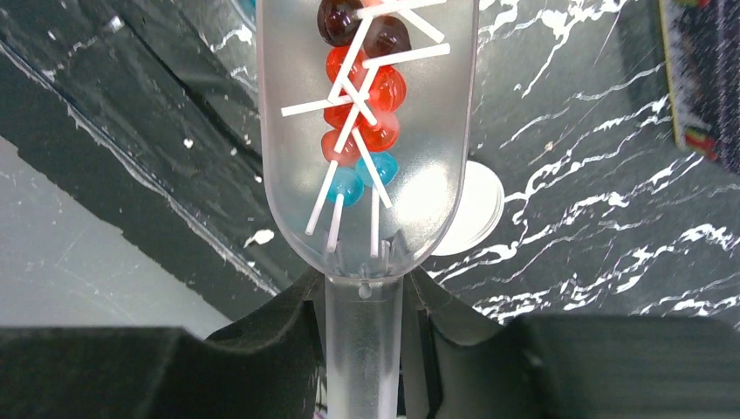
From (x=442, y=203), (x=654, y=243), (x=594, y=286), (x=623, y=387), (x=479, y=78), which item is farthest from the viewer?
(x=594, y=286)

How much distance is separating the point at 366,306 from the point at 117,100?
0.227m

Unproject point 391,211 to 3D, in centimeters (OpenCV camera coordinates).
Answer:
(0.6, -0.1, 10.9)

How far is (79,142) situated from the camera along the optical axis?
247mm

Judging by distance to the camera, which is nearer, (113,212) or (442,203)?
(442,203)

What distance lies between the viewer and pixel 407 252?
0.372 ft

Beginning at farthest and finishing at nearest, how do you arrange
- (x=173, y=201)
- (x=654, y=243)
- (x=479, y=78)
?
(x=654, y=243), (x=173, y=201), (x=479, y=78)

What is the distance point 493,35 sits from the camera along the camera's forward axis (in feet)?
0.773

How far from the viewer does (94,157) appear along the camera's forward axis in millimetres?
253

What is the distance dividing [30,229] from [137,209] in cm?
8.2

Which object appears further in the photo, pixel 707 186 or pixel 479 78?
pixel 707 186

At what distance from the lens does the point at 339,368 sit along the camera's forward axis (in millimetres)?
116

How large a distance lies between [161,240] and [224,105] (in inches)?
4.85

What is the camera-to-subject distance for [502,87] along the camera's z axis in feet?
0.837

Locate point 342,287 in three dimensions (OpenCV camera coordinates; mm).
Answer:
(-8, 22, 112)

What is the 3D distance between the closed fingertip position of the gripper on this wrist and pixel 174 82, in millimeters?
181

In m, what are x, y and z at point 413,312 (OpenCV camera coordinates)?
(0.010, 0.023, 0.088)

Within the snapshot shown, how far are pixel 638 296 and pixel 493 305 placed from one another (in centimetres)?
15.8

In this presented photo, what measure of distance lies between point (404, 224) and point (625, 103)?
0.249m

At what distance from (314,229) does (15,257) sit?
319mm

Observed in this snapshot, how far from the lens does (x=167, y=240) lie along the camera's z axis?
296 millimetres

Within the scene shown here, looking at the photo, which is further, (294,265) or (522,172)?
(294,265)

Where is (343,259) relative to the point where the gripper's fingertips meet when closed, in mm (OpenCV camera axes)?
(-6, -6, -38)

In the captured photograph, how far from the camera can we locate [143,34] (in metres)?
0.222

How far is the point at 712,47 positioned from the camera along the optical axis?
0.706 ft

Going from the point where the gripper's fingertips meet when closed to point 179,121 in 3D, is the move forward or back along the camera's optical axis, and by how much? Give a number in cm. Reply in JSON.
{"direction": "forward", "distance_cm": 10.1}

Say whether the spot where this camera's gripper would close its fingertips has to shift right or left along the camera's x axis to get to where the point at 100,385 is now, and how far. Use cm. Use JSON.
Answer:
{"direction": "left", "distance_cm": 2.0}
